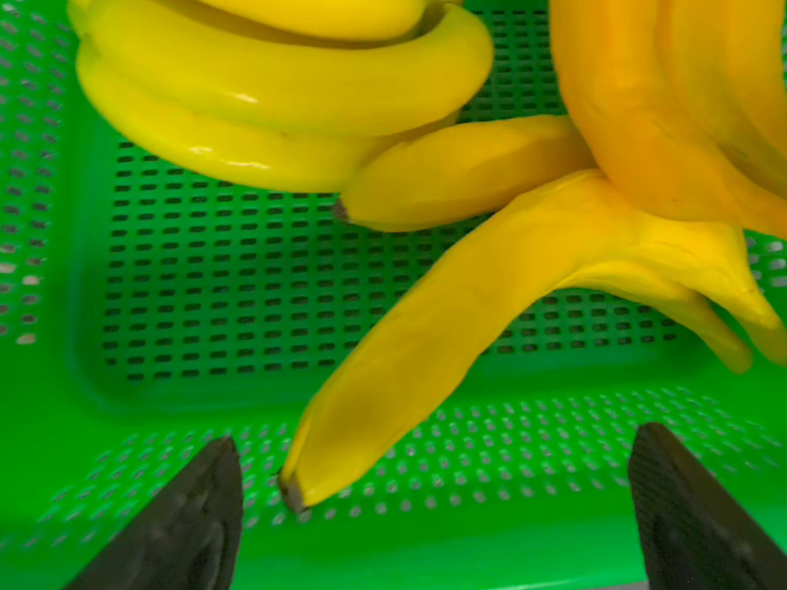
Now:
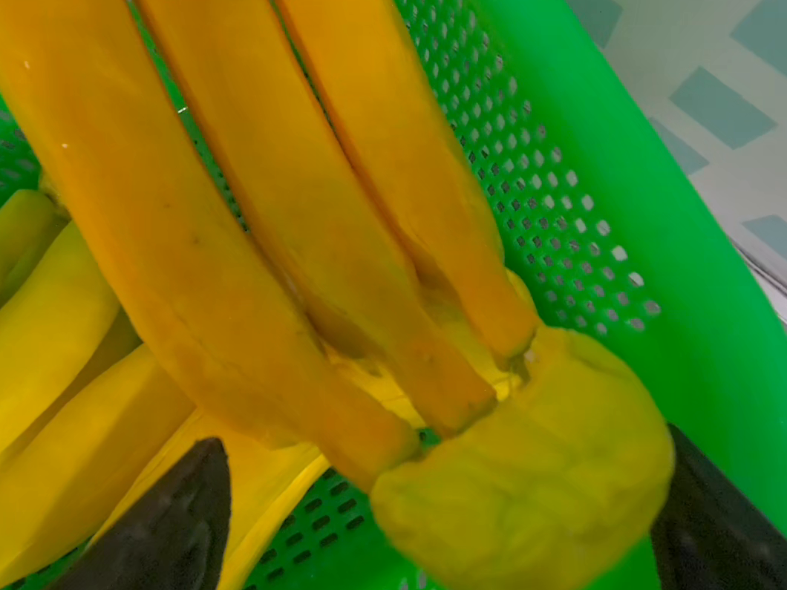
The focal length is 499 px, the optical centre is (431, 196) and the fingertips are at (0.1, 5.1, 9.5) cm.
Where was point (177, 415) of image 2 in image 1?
[526, 177]
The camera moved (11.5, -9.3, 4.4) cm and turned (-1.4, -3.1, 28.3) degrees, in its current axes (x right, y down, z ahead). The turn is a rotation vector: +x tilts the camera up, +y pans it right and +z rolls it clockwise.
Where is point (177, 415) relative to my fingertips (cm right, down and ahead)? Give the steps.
Match in image 1: (526, 177)
Lens distortion: small
Corrected for the turn = (526, 177) rotated by (1.4, 3.1, -28.3) degrees = (530, 115)
Disparity in x = 530 − 177 = 353 px
Pixels from centre = 530 − 431 = 99 px
Depth = (focal length × move right − pixels from centre × move ahead) ÷ disparity = (499 × 11.5 − 99 × 4.4) ÷ 353 = (5738.5 − 435.6) ÷ 353 = 5302.9 ÷ 353 = 15.0 cm
Right of the camera ≈ -7.6 cm
Down from the camera ≈ 6.1 cm
From the fingertips = (right, down, depth) − fingertips = (-7.6, 6.1, 15.0) − (0.1, 5.1, 9.5) = (-7.7, 1.0, 5.5) cm
Between the fingers? no
